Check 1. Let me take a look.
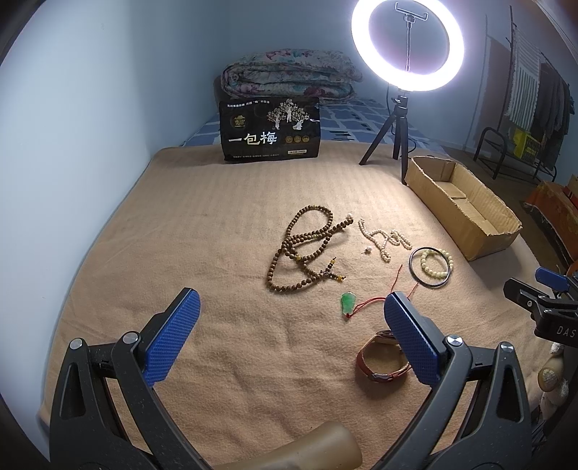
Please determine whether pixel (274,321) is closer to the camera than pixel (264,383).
No.
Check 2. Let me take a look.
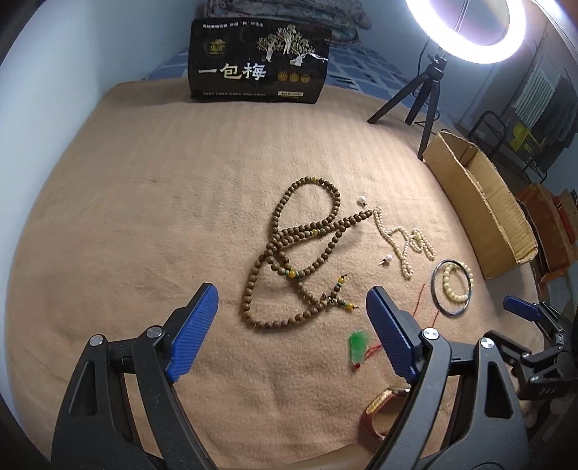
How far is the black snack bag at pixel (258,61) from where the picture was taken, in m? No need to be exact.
0.29 m.
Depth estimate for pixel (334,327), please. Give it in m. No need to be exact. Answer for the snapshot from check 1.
0.23 m.
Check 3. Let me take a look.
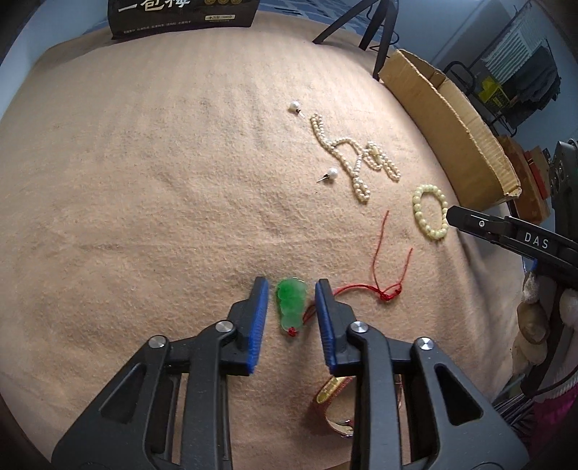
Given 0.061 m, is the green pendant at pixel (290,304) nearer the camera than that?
No.
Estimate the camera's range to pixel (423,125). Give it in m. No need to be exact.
0.23 m.
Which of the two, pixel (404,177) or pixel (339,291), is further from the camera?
Pixel (404,177).
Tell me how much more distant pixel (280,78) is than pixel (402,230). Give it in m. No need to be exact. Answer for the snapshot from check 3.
0.03 m.
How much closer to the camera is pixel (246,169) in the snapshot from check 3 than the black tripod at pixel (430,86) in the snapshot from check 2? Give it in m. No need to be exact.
0.14 m.
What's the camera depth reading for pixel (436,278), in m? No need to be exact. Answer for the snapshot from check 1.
0.27 m.
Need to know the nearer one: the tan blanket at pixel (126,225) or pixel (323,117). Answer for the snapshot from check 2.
The tan blanket at pixel (126,225).
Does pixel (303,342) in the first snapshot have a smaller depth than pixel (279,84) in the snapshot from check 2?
Yes.
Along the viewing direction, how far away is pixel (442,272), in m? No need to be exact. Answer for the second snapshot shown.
0.22 m.
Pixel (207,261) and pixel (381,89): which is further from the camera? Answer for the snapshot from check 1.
Pixel (381,89).
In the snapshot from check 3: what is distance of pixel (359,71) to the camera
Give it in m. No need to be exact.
0.26 m.
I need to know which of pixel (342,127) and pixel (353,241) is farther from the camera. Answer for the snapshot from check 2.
Pixel (342,127).
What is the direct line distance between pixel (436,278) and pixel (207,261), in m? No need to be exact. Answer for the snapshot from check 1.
0.33 m.
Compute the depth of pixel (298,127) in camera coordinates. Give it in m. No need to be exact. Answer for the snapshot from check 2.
0.31 m.
